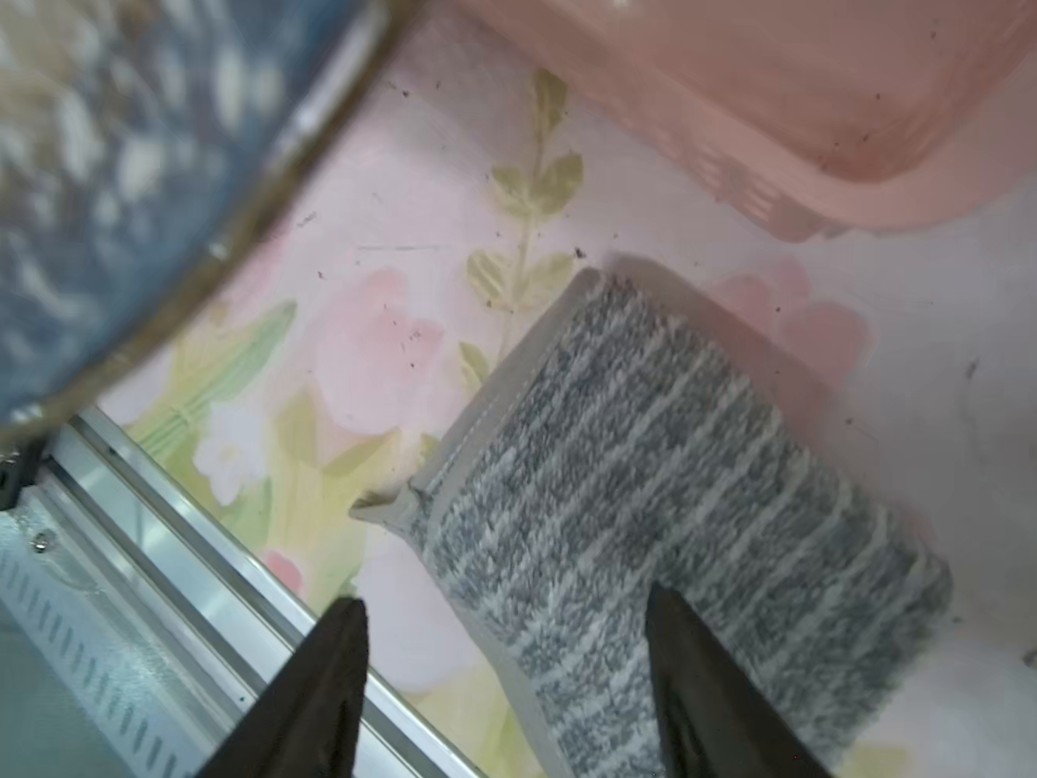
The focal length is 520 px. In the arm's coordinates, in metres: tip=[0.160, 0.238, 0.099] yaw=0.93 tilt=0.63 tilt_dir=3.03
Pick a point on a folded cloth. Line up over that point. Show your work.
Folded cloth: at (689, 476)
Spot straight below the gripper: (570, 535)
Error right in the picture ≈ 0.031 m
Error up in the picture ≈ 0.017 m
Picture right, in the arm's axes = (cos(yaw), sin(yaw)) = (cos(0.93), sin(0.93)) = (0.598, 0.802)
Picture up, in the arm's axes = (-sin(yaw), cos(yaw)) = (-0.802, 0.598)
Move = error right × picture right + error up × picture up = 0.031 × (0.598, 0.802) + 0.017 × (-0.802, 0.598) = (0.005, 0.035) m
Target = tip + move = (0.160, 0.238) + (0.005, 0.035) = (0.165, 0.273) m
Distance to move = √(0.005² + 0.035²) = 0.035 m
Lined up already (within 0.02 m)? 0.035 ≥ 0.02, so no
